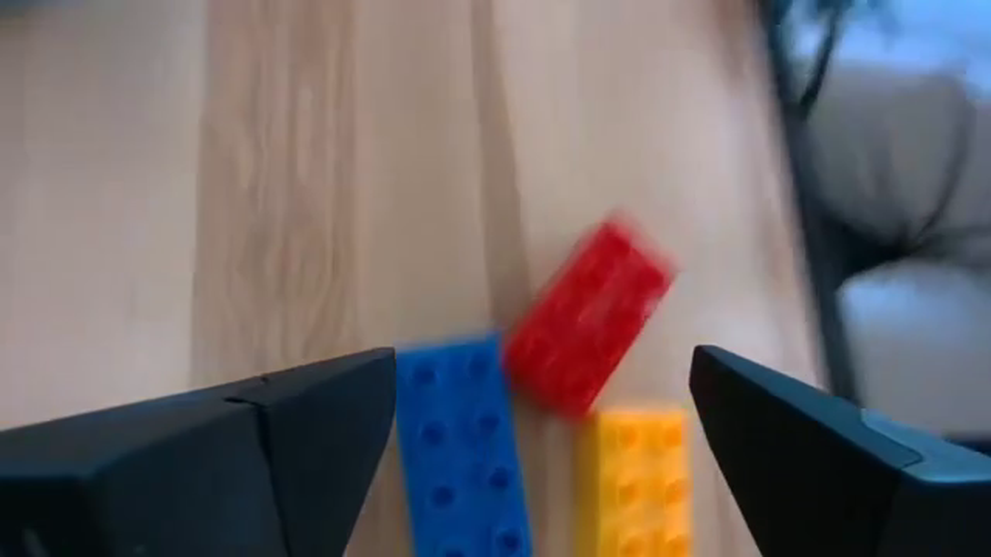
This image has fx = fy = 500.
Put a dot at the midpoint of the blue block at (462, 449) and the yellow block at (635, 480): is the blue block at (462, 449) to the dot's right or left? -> left
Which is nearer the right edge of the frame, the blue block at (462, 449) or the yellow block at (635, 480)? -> the yellow block
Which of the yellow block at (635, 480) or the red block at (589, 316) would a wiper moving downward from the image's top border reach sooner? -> the red block
